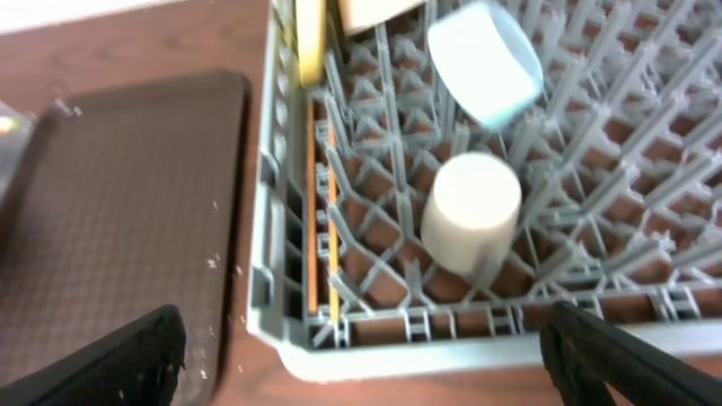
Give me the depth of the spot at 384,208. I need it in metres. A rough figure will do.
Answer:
0.37
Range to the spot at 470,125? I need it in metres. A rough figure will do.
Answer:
0.38
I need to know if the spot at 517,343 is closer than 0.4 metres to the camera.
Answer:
yes
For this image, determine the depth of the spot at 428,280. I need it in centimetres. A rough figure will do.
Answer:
33
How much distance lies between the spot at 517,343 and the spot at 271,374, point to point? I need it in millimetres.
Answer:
206
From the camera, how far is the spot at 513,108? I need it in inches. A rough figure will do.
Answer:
12
